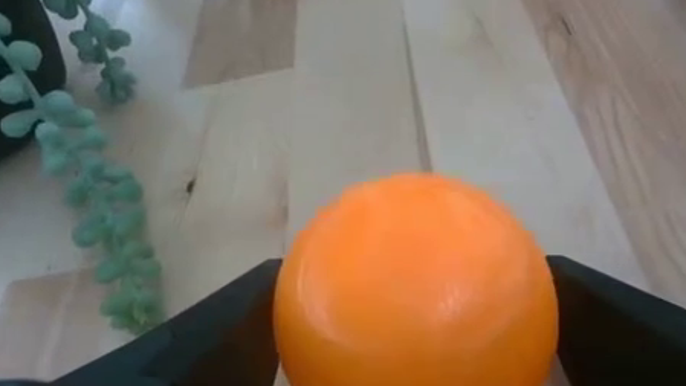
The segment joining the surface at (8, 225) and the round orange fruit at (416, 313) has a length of 15.9 centimetres.
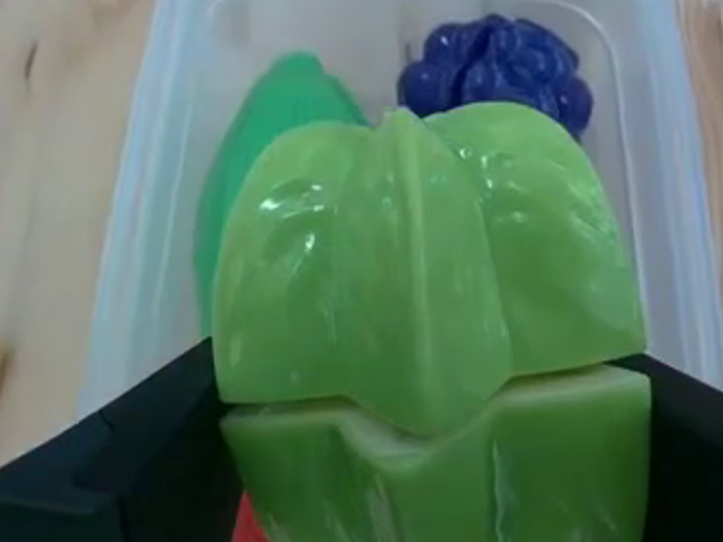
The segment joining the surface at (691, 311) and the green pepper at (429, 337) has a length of 8.9 centimetres.
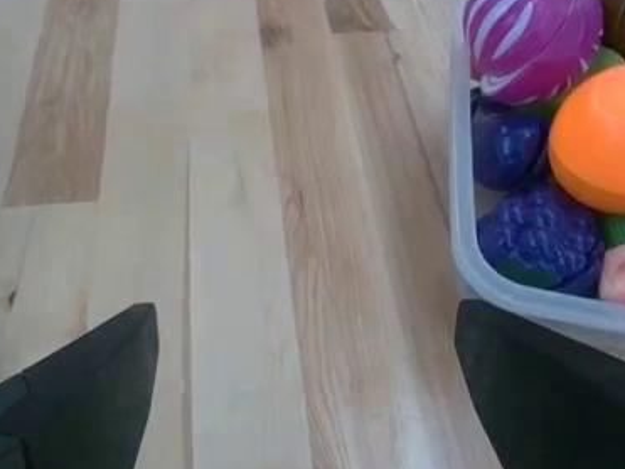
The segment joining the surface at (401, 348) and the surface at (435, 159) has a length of 10.5 centimetres.
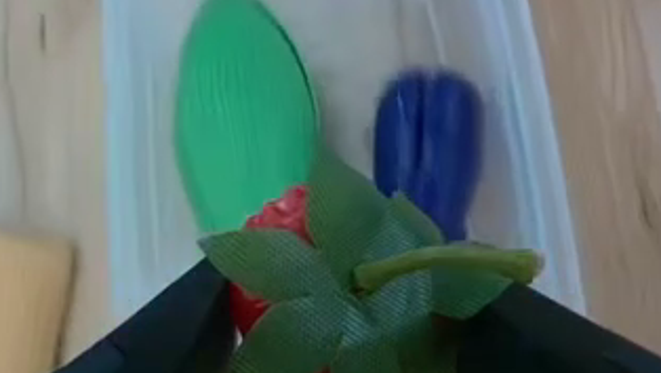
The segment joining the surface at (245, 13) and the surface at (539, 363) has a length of 16.9 centimetres.
